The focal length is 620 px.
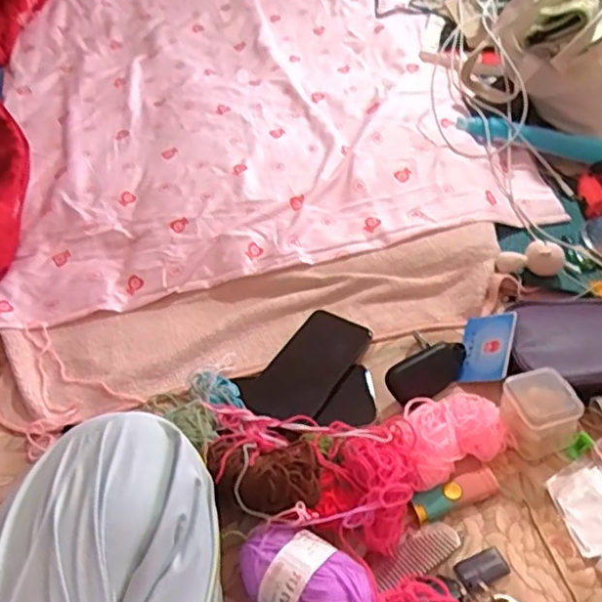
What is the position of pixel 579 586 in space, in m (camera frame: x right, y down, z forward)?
(0.225, 0.232, 0.504)

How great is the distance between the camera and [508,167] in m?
0.864

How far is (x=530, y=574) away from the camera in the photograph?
1.688ft

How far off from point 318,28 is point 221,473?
0.999 metres

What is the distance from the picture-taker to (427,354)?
25.18 inches

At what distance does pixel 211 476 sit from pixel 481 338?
323mm

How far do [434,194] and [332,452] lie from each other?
0.400m

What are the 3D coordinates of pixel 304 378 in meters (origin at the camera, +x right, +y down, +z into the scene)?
(0.004, 0.081, 0.649)

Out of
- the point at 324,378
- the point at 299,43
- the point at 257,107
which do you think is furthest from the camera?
the point at 299,43

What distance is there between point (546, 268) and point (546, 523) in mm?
297

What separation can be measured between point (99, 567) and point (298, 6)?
1.229 metres

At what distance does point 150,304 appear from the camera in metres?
0.741

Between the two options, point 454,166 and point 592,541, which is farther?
point 454,166

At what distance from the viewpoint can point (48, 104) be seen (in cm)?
105.6

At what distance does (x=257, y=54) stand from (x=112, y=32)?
34.7 cm

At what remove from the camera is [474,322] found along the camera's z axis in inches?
27.43

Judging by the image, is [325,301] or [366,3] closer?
[325,301]

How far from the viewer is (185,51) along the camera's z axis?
1201 mm

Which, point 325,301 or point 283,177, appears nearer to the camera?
point 325,301

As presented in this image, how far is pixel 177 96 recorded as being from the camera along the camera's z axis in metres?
1.052

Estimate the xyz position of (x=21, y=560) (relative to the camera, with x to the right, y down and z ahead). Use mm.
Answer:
(-183, 170, 408)

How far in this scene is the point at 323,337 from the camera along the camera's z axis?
27.04 inches

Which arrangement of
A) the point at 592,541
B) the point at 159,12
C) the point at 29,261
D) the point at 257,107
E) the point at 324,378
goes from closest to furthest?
the point at 592,541 → the point at 324,378 → the point at 29,261 → the point at 257,107 → the point at 159,12
